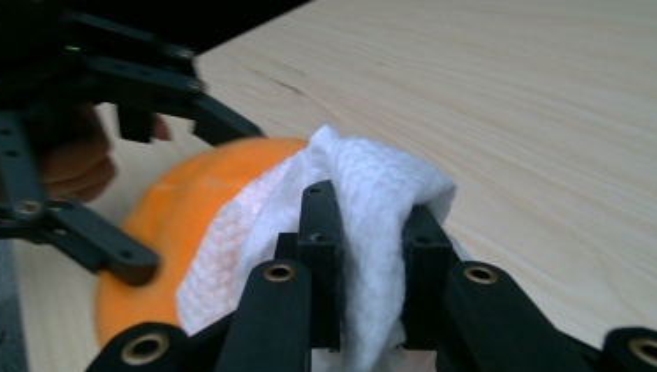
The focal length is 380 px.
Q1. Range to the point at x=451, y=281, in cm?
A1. 7

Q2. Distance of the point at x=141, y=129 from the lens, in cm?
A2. 19

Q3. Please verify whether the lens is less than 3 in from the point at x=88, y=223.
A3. No

